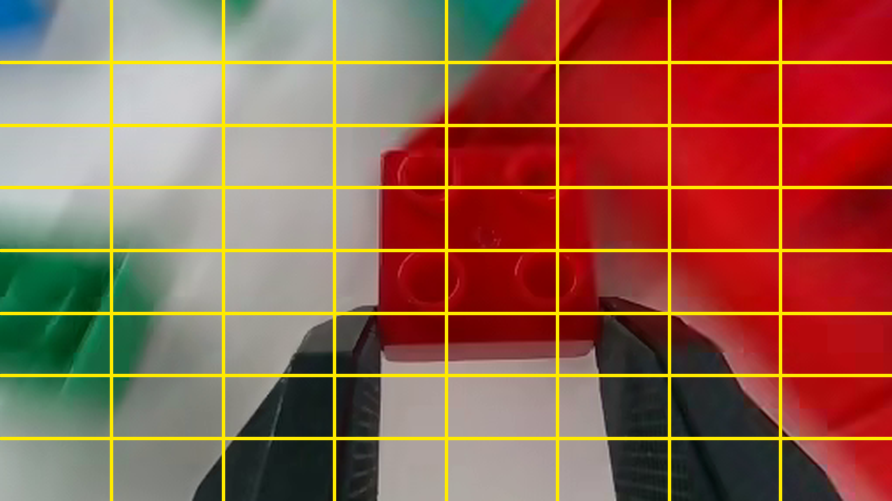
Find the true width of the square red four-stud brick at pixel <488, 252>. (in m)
0.030 m.
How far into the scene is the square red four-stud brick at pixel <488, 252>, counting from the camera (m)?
0.097 m.
